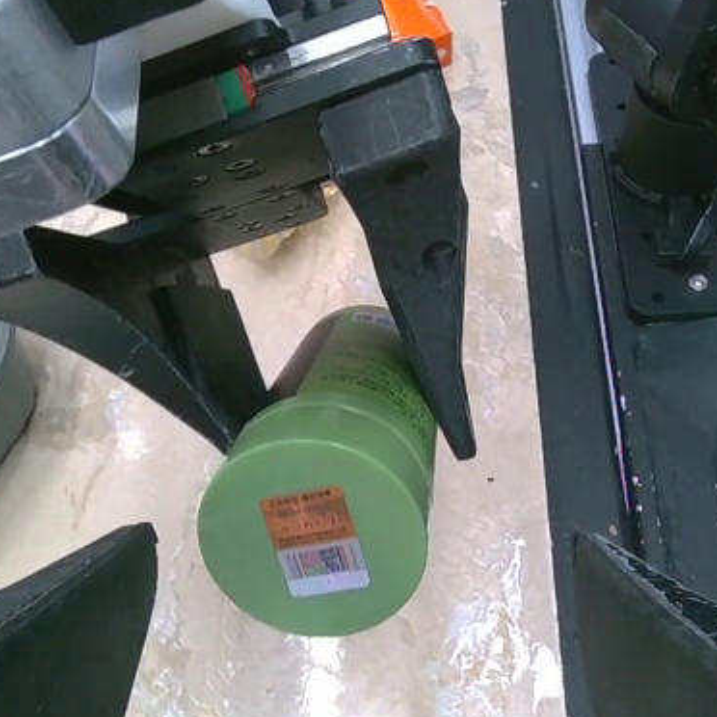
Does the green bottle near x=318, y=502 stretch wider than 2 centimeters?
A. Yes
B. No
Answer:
A. Yes
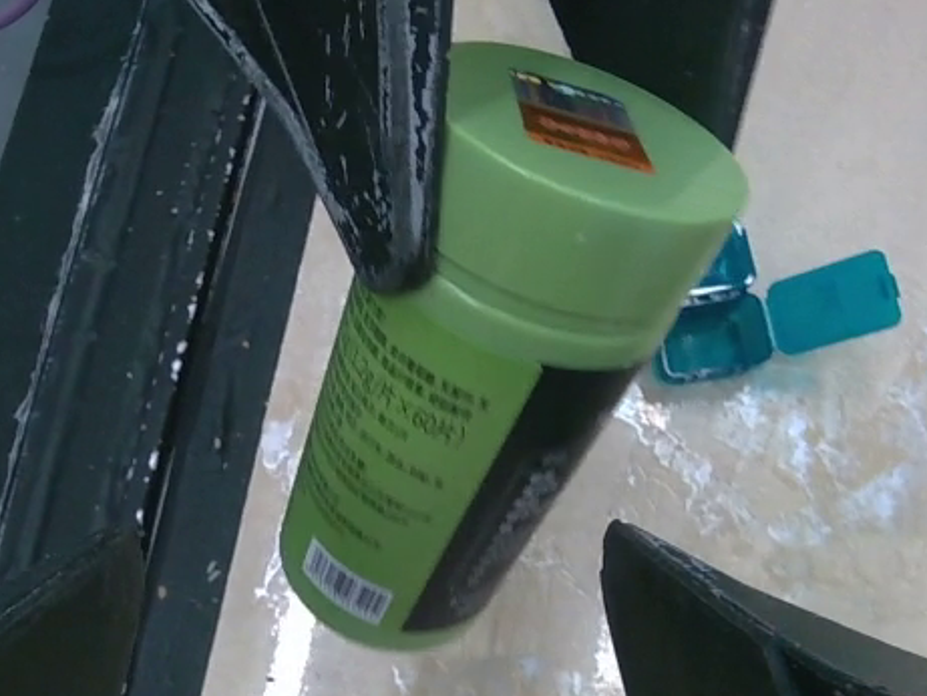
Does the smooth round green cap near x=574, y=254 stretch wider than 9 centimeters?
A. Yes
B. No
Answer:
B. No
